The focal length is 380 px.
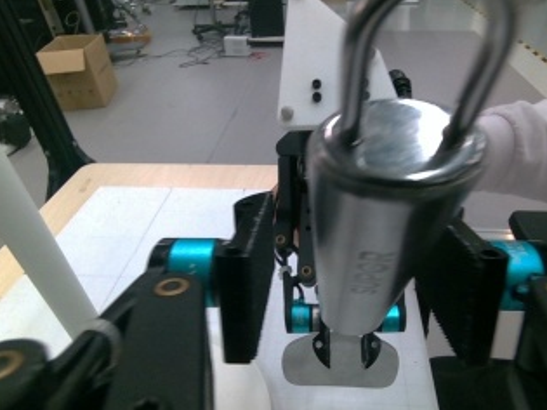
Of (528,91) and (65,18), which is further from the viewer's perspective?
(65,18)

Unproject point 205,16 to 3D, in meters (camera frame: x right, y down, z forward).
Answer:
(-0.690, -1.950, 3.960)

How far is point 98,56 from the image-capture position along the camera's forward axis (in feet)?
7.915

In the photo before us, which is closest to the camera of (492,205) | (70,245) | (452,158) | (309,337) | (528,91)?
(452,158)

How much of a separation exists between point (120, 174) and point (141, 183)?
56 mm

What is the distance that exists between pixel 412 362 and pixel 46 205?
605 mm

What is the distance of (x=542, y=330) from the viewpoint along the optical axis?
0.058m

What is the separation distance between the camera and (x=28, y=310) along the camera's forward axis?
0.473m

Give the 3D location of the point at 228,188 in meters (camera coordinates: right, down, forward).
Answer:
(-0.074, -0.028, 0.644)

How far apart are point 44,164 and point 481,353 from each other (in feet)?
7.304

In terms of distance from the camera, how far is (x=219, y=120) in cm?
214.8

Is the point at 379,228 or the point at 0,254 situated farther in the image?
the point at 0,254

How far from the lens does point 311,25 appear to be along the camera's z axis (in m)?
0.171

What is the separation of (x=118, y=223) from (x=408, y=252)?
56.5cm

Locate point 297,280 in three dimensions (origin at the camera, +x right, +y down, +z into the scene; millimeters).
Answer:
(13, 40, 201)

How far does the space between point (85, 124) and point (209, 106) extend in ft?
2.272

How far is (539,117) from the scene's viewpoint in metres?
0.289

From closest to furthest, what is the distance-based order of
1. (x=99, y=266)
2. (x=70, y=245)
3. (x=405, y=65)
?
(x=99, y=266) < (x=70, y=245) < (x=405, y=65)

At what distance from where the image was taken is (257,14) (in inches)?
125.13

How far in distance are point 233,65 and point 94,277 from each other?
8.684 feet

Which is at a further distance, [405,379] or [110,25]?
[110,25]

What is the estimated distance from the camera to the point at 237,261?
3.16 inches

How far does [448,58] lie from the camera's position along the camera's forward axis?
275.1 centimetres
